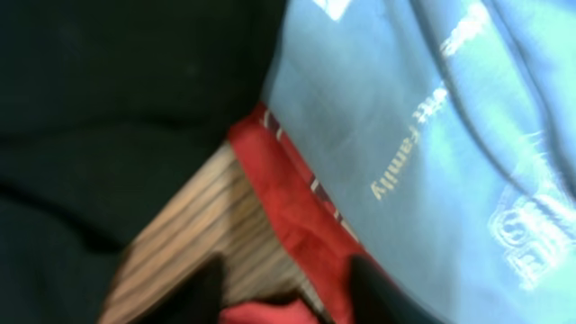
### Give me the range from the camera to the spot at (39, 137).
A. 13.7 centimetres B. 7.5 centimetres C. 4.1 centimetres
A

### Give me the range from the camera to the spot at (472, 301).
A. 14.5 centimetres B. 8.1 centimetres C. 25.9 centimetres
A

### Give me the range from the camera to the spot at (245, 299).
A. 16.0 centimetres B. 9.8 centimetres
A

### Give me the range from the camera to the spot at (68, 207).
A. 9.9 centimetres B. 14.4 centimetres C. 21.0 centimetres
B

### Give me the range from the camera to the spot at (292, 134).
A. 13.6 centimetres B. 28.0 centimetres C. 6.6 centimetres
A

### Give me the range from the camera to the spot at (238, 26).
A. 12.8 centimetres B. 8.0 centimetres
A

